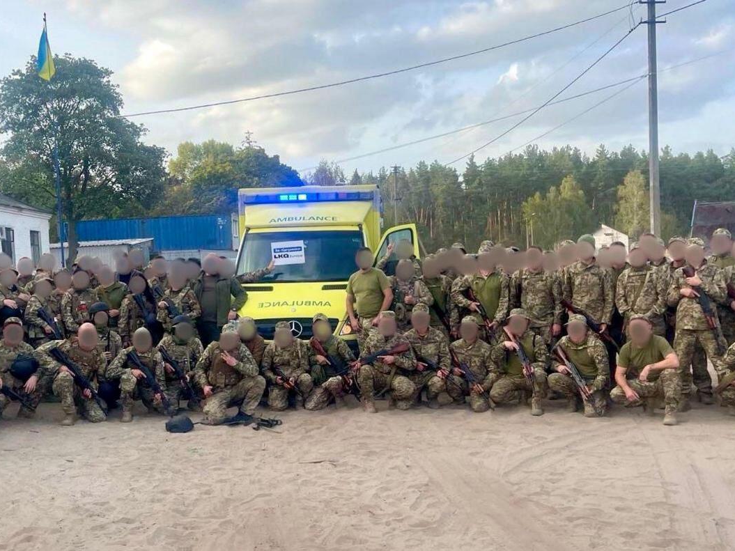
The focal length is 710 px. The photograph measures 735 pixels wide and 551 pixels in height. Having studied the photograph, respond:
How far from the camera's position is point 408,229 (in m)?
10.5

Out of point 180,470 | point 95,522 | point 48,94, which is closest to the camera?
point 95,522

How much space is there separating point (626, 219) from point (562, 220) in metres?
4.57

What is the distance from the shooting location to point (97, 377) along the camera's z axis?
8.07 m

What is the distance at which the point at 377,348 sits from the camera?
320 inches

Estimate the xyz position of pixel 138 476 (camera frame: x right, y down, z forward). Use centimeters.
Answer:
(-190, 167, 581)

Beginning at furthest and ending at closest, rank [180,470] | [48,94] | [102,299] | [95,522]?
1. [48,94]
2. [102,299]
3. [180,470]
4. [95,522]

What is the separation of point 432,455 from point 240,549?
2.43m

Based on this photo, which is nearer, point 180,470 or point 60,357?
point 180,470

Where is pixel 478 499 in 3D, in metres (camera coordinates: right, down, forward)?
(0.81, 1.64, 5.29)

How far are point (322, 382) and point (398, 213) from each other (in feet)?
168

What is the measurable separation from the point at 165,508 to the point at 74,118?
88.7 feet

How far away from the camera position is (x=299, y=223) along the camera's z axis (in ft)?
31.0

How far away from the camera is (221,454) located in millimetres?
6479

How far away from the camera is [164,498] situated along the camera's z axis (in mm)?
5291

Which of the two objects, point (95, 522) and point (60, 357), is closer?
point (95, 522)

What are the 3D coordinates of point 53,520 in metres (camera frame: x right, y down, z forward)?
(-2.19, 1.72, 4.84)

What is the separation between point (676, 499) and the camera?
5.24 m

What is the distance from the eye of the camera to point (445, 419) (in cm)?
774

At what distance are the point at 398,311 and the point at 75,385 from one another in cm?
387

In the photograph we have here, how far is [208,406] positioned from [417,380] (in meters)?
2.40

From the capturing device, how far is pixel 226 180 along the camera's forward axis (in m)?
48.8

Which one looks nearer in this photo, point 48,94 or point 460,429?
point 460,429
